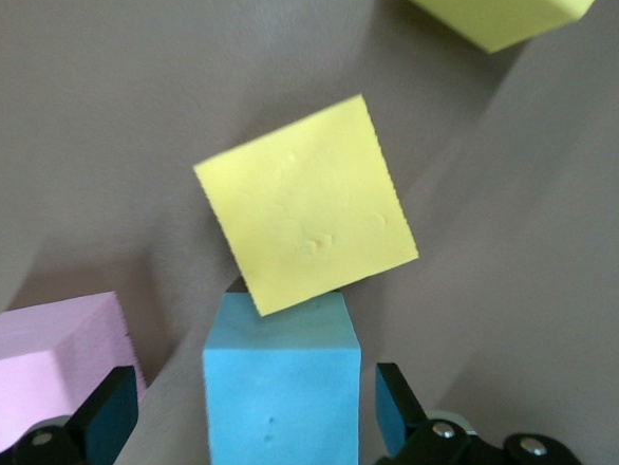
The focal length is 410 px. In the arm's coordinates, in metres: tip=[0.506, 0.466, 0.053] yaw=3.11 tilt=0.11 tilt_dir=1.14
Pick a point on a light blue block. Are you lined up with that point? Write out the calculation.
Light blue block: pixel (282, 371)
Spot straight below the gripper: (256, 371)
Offset right in the image: about 0.012 m
Offset up in the image: about 0.008 m
Image right, in the arm's axes = (cos(yaw), sin(yaw)) = (cos(3.11), sin(3.11)) = (-1.000, 0.032)
Image up, in the arm's axes = (-sin(yaw), cos(yaw)) = (-0.032, -1.000)
Move = offset right * image right + offset up * image up = 0.012 * (-1.000, 0.032) + 0.008 * (-0.032, -1.000) = (-0.012, -0.008) m
Goal = tip + move = (0.506, 0.466) + (-0.012, -0.008) = (0.494, 0.458) m
Distance to move = sqrt((-0.012)^2 + (-0.008)^2) = 0.014 m
Lined up (within 0.02 m)? 0.014 < 0.02, so yes
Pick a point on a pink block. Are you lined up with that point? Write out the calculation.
Pink block: pixel (29, 368)
Spot straight below the gripper: (256, 371)
Offset right in the image: about -0.086 m
Offset up in the image: about 0.006 m
Image right, in the arm's axes = (cos(yaw), sin(yaw)) = (cos(3.11), sin(3.11)) = (-1.000, 0.032)
Image up, in the arm's axes = (-sin(yaw), cos(yaw)) = (-0.032, -1.000)
Move = offset right * image right + offset up * image up = -0.086 * (-1.000, 0.032) + 0.006 * (-0.032, -1.000) = (0.086, -0.009) m
Goal = tip + move = (0.506, 0.466) + (0.086, -0.009) = (0.592, 0.457) m
Distance to move = sqrt(0.086^2 + (-0.009)^2) = 0.086 m
Lined up (within 0.02 m)? 0.086 >= 0.02, so no
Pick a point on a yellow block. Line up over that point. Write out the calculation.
Yellow block: pixel (303, 199)
Spot straight below the gripper: (256, 371)
Offset right in the image: about 0.019 m
Offset up in the image: about 0.071 m
Image right, in the arm's axes = (cos(yaw), sin(yaw)) = (cos(3.11), sin(3.11)) = (-1.000, 0.032)
Image up, in the arm's axes = (-sin(yaw), cos(yaw)) = (-0.032, -1.000)
Move = offset right * image right + offset up * image up = 0.019 * (-1.000, 0.032) + 0.071 * (-0.032, -1.000) = (-0.021, -0.070) m
Goal = tip + move = (0.506, 0.466) + (-0.021, -0.070) = (0.485, 0.396) m
Distance to move = sqrt((-0.021)^2 + (-0.070)^2) = 0.073 m
Lined up already (within 0.02 m)? 0.073 >= 0.02, so no
